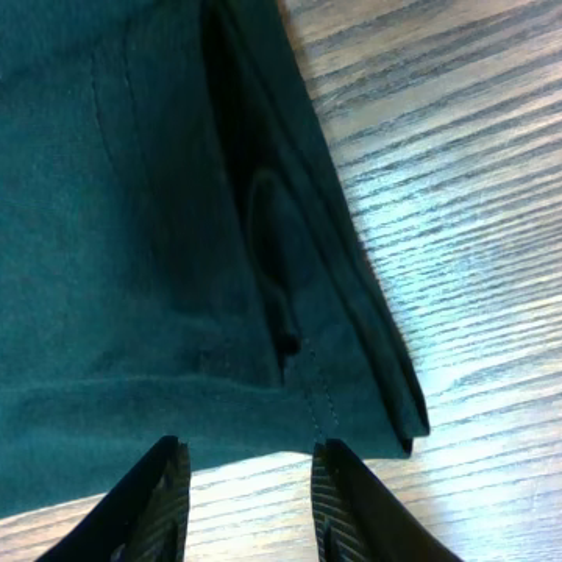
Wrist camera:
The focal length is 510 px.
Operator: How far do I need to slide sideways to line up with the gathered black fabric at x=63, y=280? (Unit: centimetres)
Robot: Left by 4.7 centimetres.
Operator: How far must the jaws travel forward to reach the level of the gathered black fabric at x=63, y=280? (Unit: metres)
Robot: 0.045 metres.
